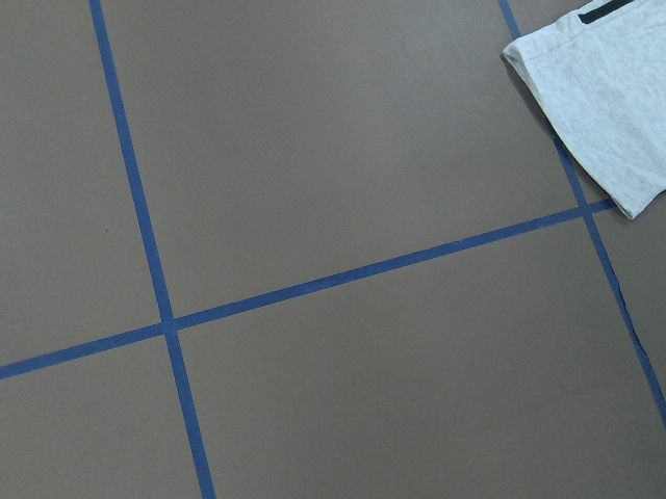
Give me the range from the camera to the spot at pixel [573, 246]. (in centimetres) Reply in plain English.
The spot at pixel [573, 246] lies at roughly 46.3 centimetres from the camera.
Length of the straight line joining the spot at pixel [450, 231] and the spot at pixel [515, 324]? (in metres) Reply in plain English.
The 3D distance between the spot at pixel [450, 231] and the spot at pixel [515, 324] comes to 0.104 metres.
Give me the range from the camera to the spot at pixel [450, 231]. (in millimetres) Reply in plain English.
From the lens, the spot at pixel [450, 231] is about 451 millimetres away.
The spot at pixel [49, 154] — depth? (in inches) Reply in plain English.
Seen from the camera, the spot at pixel [49, 154] lies at a depth of 16.5 inches.
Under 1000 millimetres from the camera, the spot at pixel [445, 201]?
Yes.
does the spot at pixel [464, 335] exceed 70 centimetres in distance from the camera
No.
